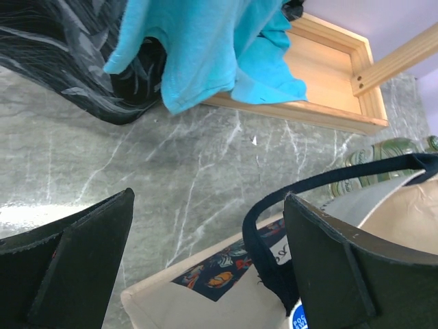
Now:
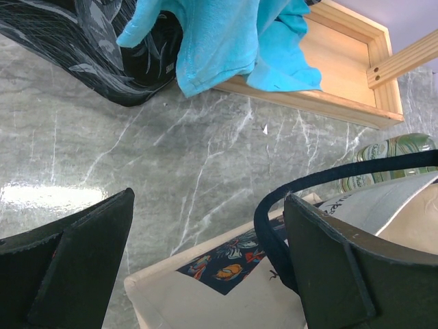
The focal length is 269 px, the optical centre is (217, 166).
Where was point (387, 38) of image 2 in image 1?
[367, 48]
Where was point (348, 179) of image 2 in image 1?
[337, 184]
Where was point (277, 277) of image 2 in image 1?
[262, 281]
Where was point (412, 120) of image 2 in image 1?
[398, 125]
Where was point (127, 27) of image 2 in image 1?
[112, 56]
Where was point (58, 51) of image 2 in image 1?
[51, 77]
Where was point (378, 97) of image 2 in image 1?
[363, 104]
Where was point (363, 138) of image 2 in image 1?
[351, 144]
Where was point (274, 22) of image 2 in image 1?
[257, 38]
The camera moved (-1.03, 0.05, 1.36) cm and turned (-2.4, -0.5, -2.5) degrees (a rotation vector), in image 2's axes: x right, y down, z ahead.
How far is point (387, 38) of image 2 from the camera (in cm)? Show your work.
Match in image 1: (367, 48)
Lens distortion: small
Without the rotation = (367, 48) rotated by (2.4, 0.5, 2.5) degrees = (378, 41)
Shift in x = 378 - 387 = -9 px, too small to triangulate
Estimated depth ≈ 61.0 cm
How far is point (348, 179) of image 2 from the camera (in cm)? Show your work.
Match in image 1: (337, 184)
Lens distortion: small
Without the rotation = (337, 184) rotated by (2.4, 0.5, 2.5) degrees = (339, 178)
Shift in x = 339 - 348 = -9 px, too small to triangulate
Estimated depth ≈ 49.4 cm
